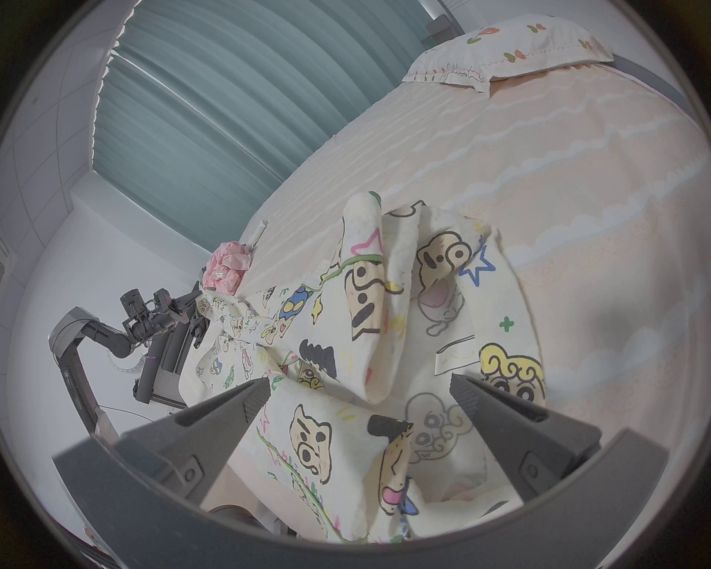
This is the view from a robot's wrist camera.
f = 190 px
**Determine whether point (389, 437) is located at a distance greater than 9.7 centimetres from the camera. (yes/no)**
no

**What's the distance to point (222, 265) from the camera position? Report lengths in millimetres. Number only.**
543

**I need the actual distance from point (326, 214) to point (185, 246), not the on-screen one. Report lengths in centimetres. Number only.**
280.6

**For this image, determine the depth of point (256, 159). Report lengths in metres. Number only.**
1.325

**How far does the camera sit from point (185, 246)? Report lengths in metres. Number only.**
2.013

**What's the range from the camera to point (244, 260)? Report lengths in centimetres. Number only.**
57.3

